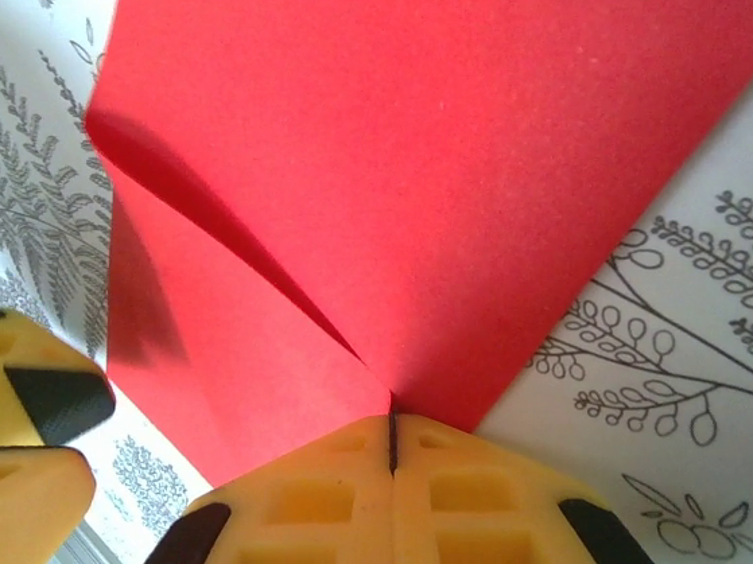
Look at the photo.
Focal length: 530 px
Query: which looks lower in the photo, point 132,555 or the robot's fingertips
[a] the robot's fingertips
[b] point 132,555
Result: b
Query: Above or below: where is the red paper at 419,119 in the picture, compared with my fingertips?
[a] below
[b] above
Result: b
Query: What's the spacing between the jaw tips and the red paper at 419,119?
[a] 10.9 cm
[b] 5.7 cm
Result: b
